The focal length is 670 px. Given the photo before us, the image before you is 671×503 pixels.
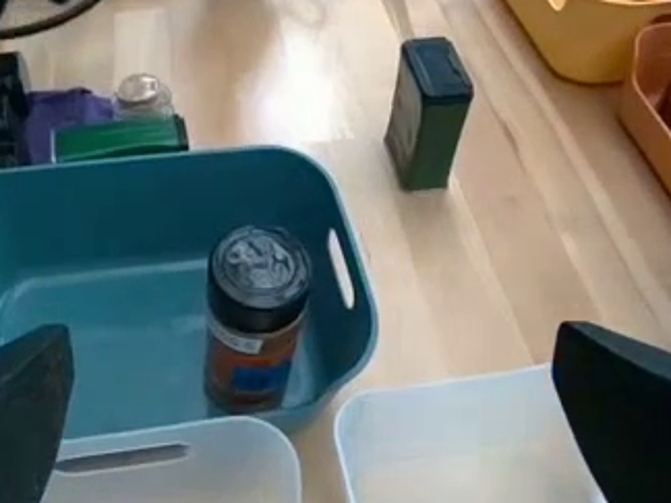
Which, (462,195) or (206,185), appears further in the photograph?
(462,195)

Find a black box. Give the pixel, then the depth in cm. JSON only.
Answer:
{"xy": [433, 81], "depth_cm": 41.6}

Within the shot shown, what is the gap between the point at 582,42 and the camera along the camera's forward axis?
0.520m

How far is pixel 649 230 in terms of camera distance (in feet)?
1.503

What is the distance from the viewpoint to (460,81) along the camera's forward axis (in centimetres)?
41.7

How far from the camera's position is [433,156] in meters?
0.442

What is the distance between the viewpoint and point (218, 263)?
28.0cm

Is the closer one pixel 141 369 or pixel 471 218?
pixel 141 369

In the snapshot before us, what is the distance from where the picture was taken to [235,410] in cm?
34.3

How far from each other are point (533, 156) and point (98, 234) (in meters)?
0.306

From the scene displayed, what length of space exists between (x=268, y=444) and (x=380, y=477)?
89mm

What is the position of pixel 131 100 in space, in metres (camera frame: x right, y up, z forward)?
(-0.133, 0.099, 0.425)

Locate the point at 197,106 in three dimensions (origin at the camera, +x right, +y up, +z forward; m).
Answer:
(-0.106, 0.112, 0.507)

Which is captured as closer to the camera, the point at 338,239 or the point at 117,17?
the point at 338,239

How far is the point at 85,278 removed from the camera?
389mm

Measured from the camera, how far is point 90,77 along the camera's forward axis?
52.3 centimetres

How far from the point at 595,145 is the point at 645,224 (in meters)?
0.075

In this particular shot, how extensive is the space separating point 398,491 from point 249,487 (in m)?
0.075
